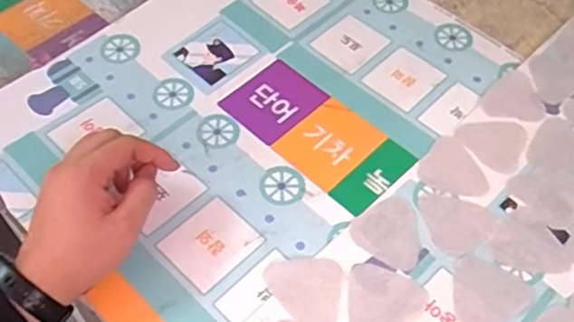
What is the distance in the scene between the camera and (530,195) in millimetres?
508

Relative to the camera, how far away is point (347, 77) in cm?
59.0

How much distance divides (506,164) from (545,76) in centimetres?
11.6

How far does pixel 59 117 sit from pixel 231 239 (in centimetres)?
21.3

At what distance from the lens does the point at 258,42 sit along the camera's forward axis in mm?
608

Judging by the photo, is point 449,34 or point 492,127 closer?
point 492,127

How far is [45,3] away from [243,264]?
0.40 m

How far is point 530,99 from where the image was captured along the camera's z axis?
22.24 inches

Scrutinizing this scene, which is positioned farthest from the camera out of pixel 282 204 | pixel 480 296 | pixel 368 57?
pixel 368 57

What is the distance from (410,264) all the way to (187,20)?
1.132 ft

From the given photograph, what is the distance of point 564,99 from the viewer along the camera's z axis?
563 mm

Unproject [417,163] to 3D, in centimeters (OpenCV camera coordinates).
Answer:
(11.7, 0.2, 52.5)

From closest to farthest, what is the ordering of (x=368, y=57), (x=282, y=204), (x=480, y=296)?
1. (x=480, y=296)
2. (x=282, y=204)
3. (x=368, y=57)

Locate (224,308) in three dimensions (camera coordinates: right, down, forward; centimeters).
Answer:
(-4.8, 11.3, 44.8)

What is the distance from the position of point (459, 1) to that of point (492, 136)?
18.1 centimetres

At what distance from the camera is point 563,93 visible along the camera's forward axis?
1.859 ft

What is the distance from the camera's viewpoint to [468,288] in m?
0.46

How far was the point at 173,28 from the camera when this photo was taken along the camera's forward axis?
2.033ft

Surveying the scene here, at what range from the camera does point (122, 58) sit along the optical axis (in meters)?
0.61

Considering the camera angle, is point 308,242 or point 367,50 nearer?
point 308,242

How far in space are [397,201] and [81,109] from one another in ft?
1.02

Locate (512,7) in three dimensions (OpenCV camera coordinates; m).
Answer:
(0.243, -0.165, 0.635)
